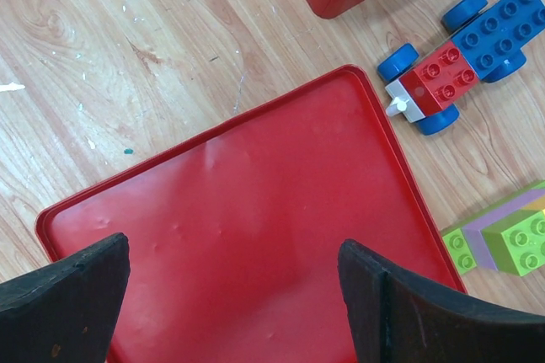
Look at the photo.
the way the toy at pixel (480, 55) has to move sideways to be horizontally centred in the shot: left.
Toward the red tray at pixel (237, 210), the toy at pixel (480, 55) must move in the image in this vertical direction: down.
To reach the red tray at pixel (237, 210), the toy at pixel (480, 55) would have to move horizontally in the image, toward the left.
